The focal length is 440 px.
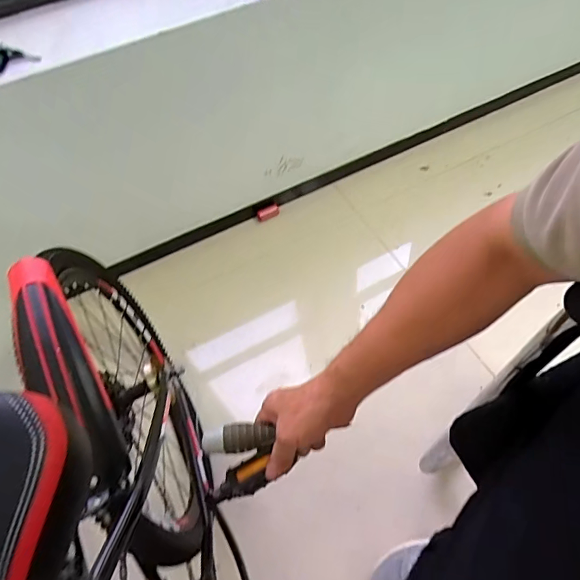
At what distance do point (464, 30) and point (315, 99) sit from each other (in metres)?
0.347

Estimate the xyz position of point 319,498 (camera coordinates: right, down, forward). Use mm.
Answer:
(62, 427, 915)

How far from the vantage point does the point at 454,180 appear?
1284 mm

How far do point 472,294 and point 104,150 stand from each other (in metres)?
0.914

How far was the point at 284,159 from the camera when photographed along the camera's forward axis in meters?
1.158

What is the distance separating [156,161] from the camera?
3.524ft

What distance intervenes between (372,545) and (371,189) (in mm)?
887

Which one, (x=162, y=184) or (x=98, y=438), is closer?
(x=98, y=438)

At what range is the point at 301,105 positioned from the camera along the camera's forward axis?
3.253 ft

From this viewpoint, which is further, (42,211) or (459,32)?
(42,211)

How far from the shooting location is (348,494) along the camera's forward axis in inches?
36.04

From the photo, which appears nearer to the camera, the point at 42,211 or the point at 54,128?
the point at 54,128

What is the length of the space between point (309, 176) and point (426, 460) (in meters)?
0.795

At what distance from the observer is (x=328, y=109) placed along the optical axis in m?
1.017

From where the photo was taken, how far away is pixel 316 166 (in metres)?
1.262

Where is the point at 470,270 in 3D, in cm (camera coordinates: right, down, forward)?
(15.6, -1.7, 36.8)

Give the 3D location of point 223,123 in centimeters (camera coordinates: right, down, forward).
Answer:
(-15.8, -40.1, 104.0)

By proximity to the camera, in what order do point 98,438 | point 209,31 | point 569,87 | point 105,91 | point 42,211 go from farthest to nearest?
point 569,87 > point 42,211 > point 105,91 > point 209,31 > point 98,438

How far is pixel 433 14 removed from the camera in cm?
71.7

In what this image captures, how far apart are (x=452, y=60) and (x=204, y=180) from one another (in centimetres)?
68.3

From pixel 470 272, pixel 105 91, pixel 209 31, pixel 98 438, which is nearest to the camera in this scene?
pixel 470 272

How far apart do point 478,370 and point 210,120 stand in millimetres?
818

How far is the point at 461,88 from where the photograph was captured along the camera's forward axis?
116.0 centimetres
